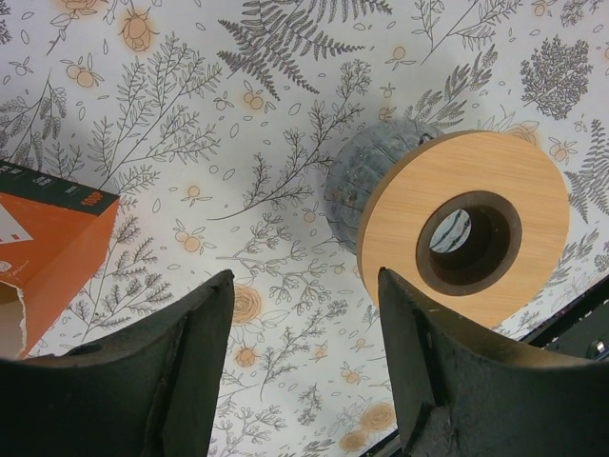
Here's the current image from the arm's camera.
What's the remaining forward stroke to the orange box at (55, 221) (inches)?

2.2 in

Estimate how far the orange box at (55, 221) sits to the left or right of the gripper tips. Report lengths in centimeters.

left 13.9 cm

